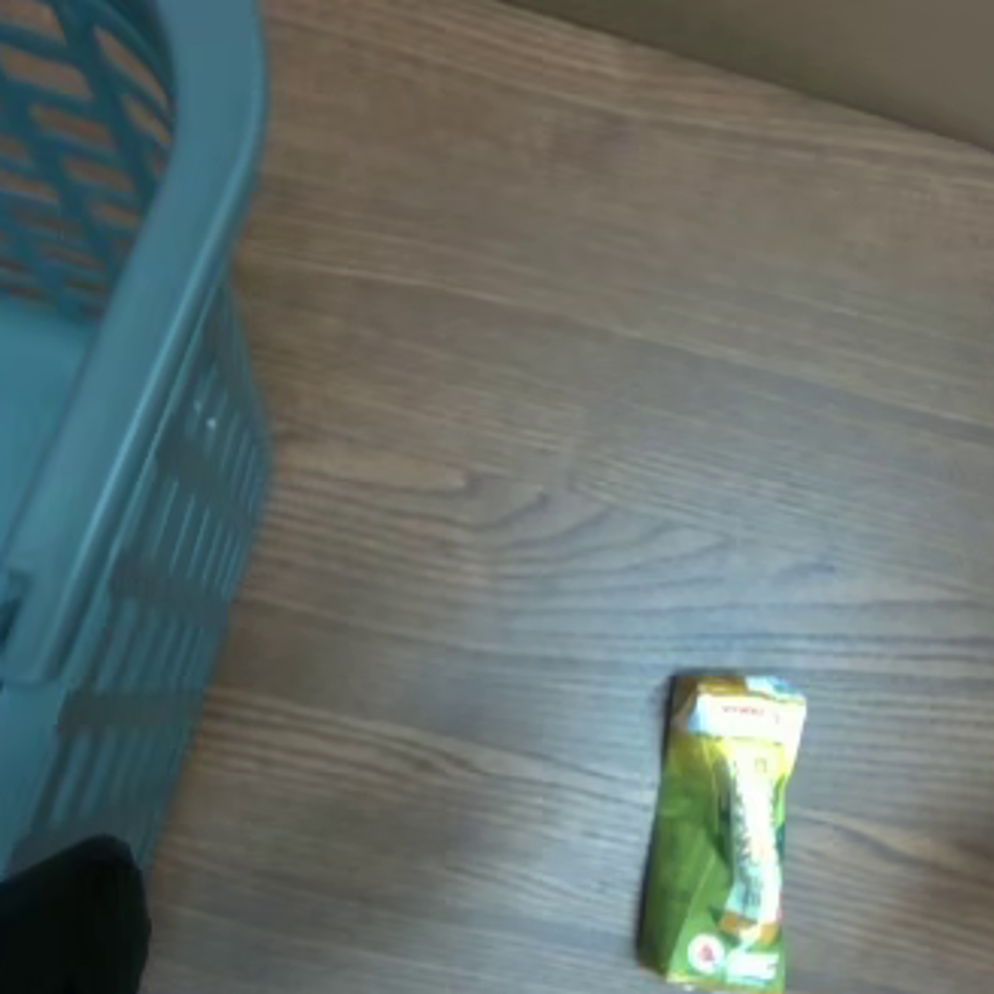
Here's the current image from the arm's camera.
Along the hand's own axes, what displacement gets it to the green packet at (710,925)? 0.028 meters to the right, 0.254 meters down, 0.231 meters forward
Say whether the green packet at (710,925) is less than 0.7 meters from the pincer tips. Yes
